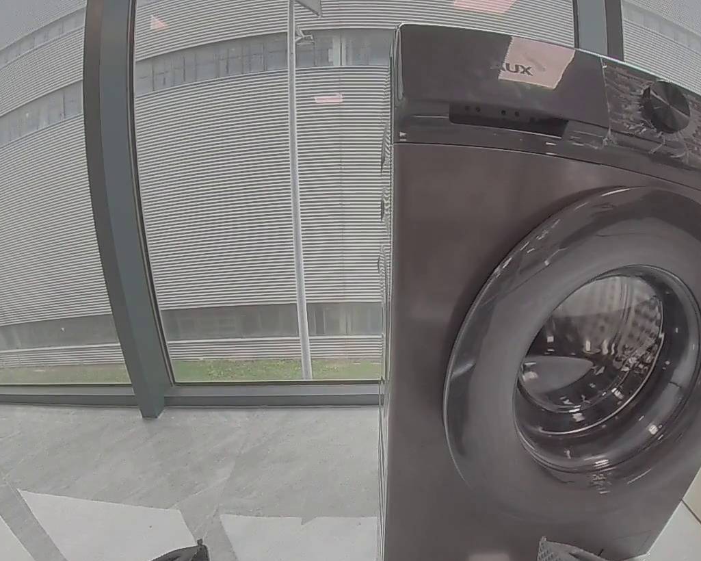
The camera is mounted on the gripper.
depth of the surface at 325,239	111.7 cm
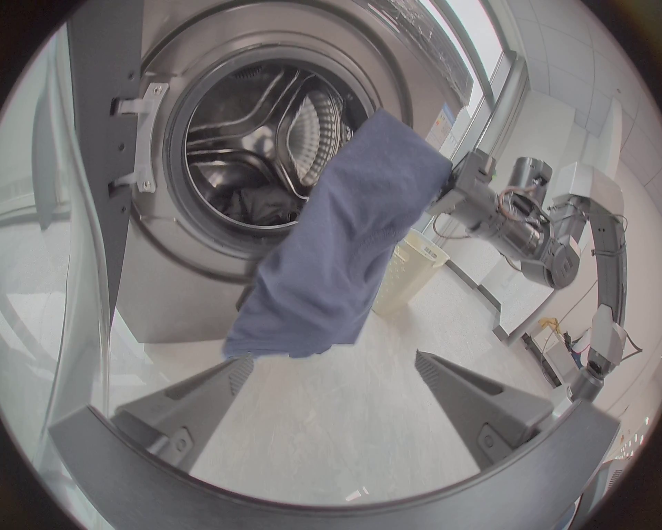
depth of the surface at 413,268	62.8 cm
